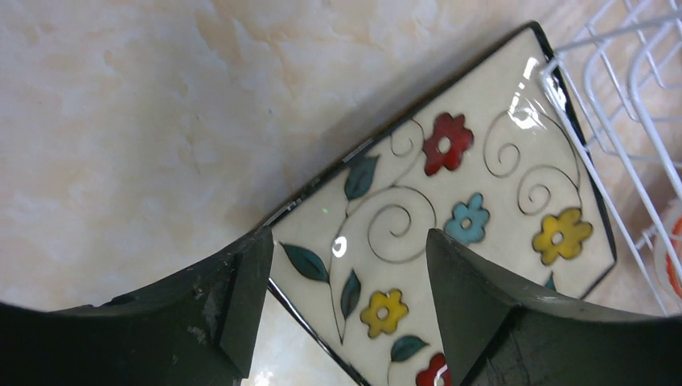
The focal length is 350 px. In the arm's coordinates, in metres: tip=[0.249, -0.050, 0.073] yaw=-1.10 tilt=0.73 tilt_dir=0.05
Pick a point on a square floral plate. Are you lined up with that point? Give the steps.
Square floral plate: pixel (470, 170)
Where the gripper would land if lowered straight down: (318, 211)
Gap right in the image ≈ 0.094 m
Gap up in the image ≈ 0.018 m
Image right, in the arm's axes = (cos(yaw), sin(yaw)) = (cos(-1.10), sin(-1.10)) = (0.454, -0.891)
Image up, in the arm's axes = (-sin(yaw), cos(yaw)) = (0.891, 0.454)
Move = gap right × image right + gap up × image up = 0.094 × (0.454, -0.891) + 0.018 × (0.891, 0.454) = (0.059, -0.076) m
Target = tip + move = (0.249, -0.050) + (0.059, -0.076) = (0.308, -0.126) m
Length of the move = √(0.059² + (-0.076)²) = 0.096 m
Lined up (within 0.02 m)? 0.096 ≥ 0.02, so no
